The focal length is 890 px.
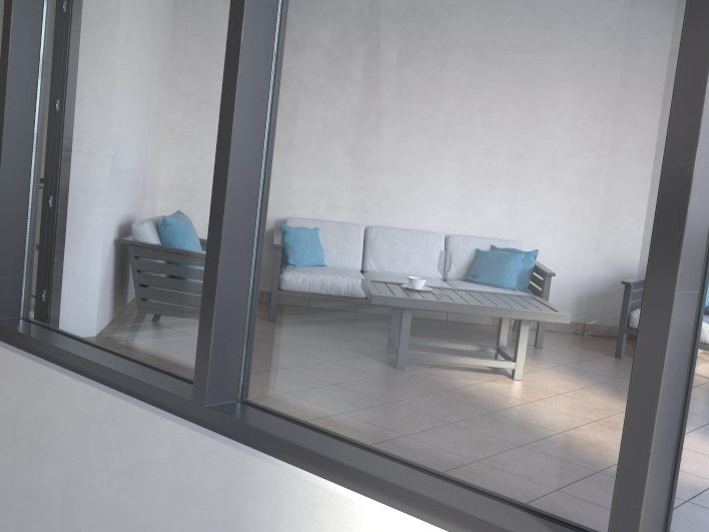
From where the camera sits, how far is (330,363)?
7.68ft

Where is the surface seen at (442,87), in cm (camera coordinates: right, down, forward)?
(21, -42, 211)

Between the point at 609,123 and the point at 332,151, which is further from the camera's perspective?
the point at 332,151

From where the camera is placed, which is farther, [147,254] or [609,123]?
[147,254]

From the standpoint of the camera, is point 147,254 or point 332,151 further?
point 147,254

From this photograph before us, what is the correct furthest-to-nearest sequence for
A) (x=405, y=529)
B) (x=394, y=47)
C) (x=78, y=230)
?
(x=78, y=230) → (x=394, y=47) → (x=405, y=529)

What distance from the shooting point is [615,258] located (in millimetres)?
1843

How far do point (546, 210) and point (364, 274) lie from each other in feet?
1.73

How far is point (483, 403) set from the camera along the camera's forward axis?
2047 mm

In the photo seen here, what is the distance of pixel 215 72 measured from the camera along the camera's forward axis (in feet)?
8.60

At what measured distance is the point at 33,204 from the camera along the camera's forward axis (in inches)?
129

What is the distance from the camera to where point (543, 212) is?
1.95 meters

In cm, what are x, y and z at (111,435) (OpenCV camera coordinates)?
(-74, 52, 269)

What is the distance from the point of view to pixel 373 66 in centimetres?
224

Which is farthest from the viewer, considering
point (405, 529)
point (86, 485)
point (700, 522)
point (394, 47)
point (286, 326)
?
point (86, 485)

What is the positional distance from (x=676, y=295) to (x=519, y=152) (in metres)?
0.51

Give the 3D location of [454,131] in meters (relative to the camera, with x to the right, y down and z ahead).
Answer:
(0.23, -0.31, 2.09)

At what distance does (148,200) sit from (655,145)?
5.38 ft

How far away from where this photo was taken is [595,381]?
1.87m

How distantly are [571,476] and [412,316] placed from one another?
53 cm

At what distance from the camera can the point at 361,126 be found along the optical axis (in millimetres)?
2269

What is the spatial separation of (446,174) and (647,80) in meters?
0.51

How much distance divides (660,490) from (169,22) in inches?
77.1
